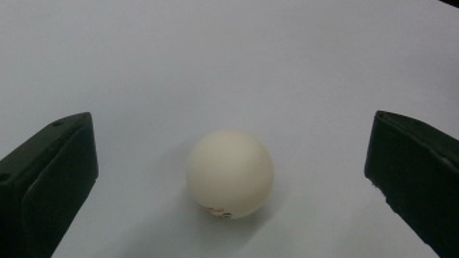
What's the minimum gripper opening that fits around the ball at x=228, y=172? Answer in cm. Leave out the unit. 3.7
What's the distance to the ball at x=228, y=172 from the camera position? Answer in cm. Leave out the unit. 11.9
